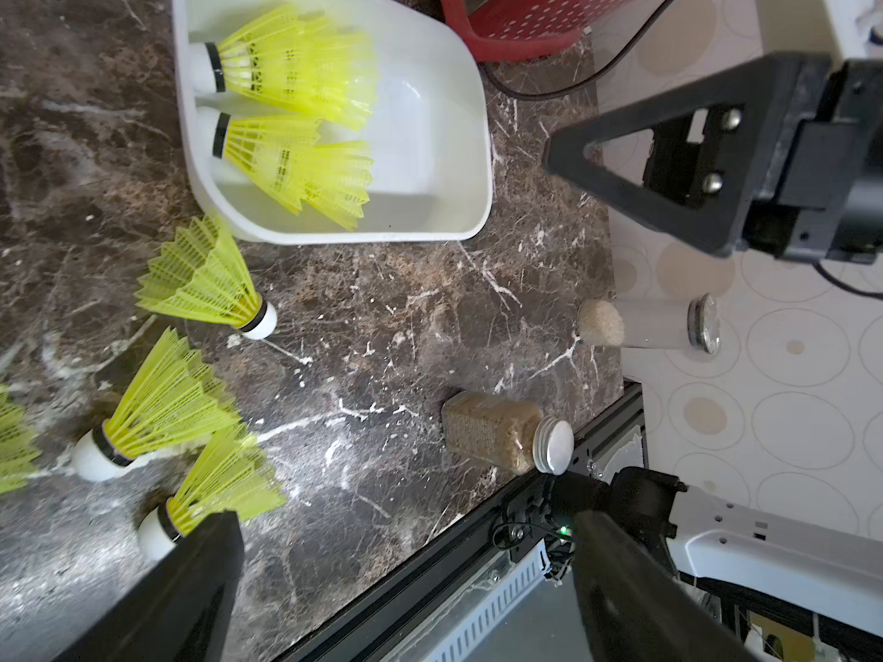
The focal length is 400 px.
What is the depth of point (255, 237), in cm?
23.2
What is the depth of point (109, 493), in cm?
23.1
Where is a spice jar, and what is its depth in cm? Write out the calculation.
Position in the image: (495, 430)
Opposite edges: (442, 421), (572, 448)
Size in pixels = √((572 − 442)² + (448 − 421)²) = 133 px
True size ≈ 11.9 cm
Distance = focal length × true size ÷ size in pixels = 400 × 11.9 ÷ 133 = 35.8 cm
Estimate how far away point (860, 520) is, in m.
0.54
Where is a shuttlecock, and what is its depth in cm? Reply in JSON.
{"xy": [178, 405], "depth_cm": 21.0}
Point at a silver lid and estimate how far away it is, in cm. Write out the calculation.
Position in the image: (702, 308)
Opposite edges: (703, 295), (703, 350)
Size in pixels = 350 − 295 = 55 px
True size ≈ 6.1 cm
Distance = focal length × true size ÷ size in pixels = 400 × 6.1 ÷ 55 = 44.4 cm
